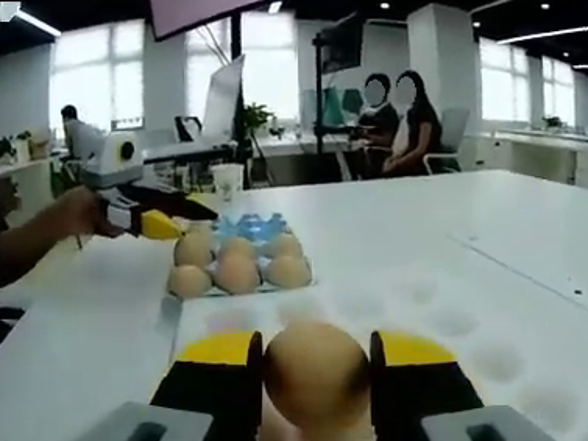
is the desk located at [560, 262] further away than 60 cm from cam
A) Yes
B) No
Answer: B
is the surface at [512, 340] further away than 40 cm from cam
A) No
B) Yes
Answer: A
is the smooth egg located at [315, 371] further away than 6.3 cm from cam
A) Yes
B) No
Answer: A
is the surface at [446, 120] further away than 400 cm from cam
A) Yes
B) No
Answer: B
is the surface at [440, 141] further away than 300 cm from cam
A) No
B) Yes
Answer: A
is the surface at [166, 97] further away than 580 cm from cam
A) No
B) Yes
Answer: A
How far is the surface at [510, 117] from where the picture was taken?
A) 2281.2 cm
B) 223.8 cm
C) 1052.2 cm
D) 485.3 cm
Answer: D
